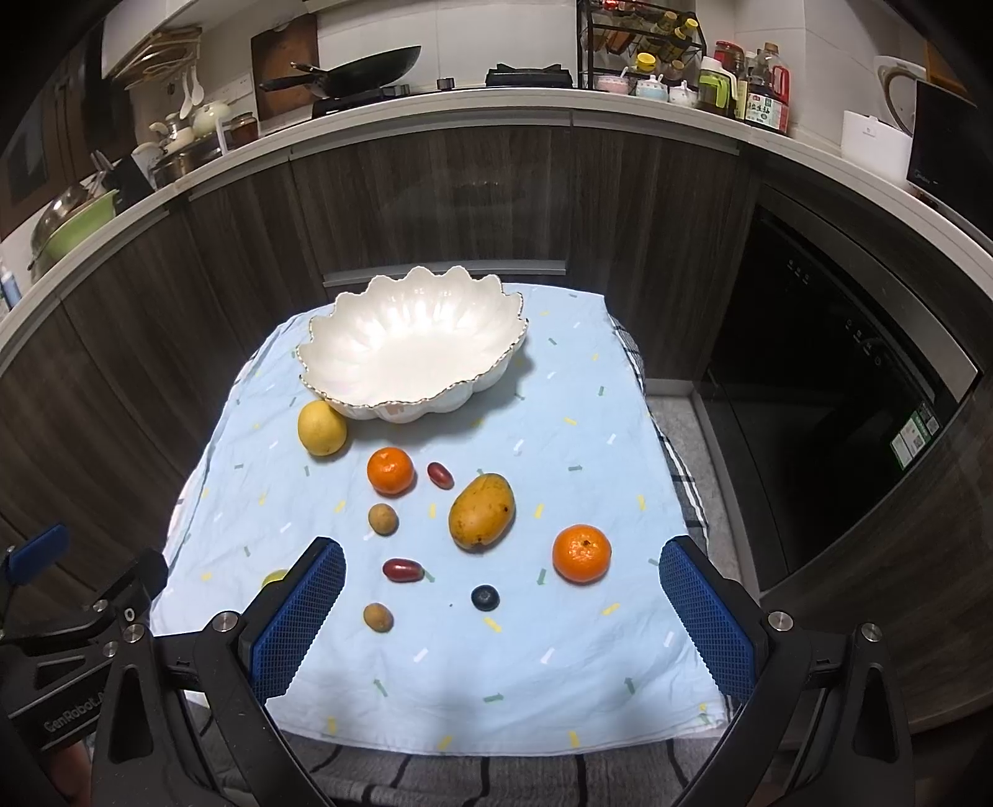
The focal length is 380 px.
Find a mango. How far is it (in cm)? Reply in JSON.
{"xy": [483, 509], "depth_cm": 30.6}
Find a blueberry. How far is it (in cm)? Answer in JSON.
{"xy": [485, 597], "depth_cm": 27.9}
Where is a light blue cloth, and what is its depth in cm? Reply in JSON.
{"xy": [558, 447], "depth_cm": 38.5}
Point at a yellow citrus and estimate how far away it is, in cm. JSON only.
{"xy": [321, 428], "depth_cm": 36.1}
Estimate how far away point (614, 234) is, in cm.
71.4
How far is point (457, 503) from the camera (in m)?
0.32
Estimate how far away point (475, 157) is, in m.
0.61
